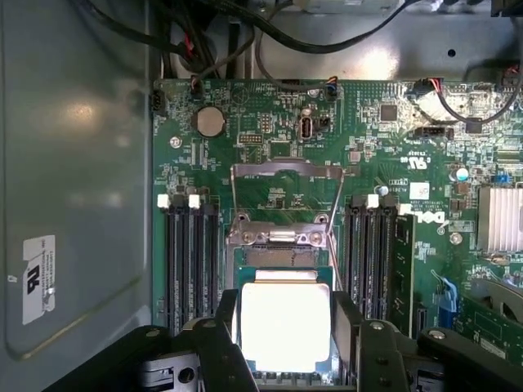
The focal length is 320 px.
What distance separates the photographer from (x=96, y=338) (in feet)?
0.52

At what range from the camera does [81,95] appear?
14.2 cm

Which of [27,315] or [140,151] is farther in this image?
[140,151]

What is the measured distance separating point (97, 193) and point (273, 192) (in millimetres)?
111

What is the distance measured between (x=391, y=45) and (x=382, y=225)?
0.428ft

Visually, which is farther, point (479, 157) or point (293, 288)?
point (479, 157)

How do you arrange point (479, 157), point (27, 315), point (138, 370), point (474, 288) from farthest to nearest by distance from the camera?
point (479, 157), point (474, 288), point (27, 315), point (138, 370)

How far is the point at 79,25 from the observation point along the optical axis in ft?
0.46

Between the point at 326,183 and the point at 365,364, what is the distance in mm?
153

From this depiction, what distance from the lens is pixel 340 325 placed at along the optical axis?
12.6cm

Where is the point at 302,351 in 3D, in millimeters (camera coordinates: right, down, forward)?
(17, 64, 134)

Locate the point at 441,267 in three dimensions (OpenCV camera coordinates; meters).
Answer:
(0.126, 0.047, 0.223)

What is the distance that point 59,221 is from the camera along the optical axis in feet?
0.42

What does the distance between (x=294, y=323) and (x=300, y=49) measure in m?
0.14

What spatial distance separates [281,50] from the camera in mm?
233

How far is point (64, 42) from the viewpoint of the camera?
5.11 inches

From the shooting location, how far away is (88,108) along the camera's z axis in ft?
0.49

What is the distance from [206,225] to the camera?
0.736 ft

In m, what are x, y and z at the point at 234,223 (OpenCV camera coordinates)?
(-0.019, 0.016, 0.224)

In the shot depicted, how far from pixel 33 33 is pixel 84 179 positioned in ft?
0.20

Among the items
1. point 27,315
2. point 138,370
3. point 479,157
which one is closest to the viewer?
point 138,370

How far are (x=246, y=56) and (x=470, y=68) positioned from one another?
0.16 m
